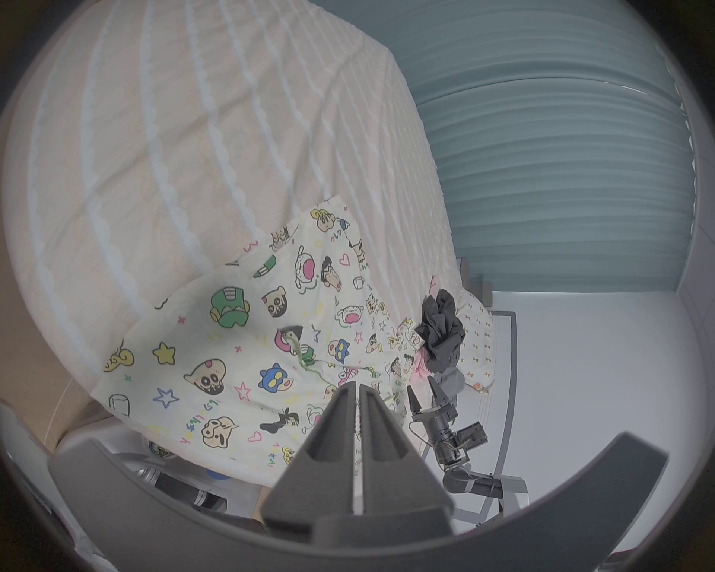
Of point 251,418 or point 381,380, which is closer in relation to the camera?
point 251,418

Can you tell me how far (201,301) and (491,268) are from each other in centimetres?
202.1

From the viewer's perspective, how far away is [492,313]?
142.9 centimetres

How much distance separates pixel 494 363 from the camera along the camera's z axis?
1098mm

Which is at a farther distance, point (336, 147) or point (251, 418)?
point (336, 147)

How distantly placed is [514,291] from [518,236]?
0.614 metres

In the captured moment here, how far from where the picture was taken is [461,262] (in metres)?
1.642

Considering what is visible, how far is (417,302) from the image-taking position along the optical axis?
65.2cm

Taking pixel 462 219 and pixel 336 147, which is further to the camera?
pixel 462 219

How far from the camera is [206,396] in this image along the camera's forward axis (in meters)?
0.165

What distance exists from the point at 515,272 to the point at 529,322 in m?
0.479

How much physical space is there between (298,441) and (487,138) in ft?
5.517

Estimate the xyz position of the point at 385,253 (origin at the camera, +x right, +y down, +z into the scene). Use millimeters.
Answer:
(73, -81, 471)

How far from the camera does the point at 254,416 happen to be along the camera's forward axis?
0.679 ft

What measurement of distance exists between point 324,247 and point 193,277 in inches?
7.44

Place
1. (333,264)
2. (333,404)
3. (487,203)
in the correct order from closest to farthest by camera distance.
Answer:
(333,404) < (333,264) < (487,203)

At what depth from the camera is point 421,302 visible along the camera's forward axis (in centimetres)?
69.2

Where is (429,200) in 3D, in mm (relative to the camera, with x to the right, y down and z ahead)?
(341, -401, 819)

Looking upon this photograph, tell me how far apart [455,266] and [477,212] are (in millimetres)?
501

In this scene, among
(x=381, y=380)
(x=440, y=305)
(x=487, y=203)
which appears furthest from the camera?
(x=487, y=203)

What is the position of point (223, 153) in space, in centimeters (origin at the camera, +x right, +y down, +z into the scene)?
(-16.0, -16.2, 17.7)

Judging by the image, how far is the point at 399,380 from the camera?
18.99 inches

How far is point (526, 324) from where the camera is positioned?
47.79 inches
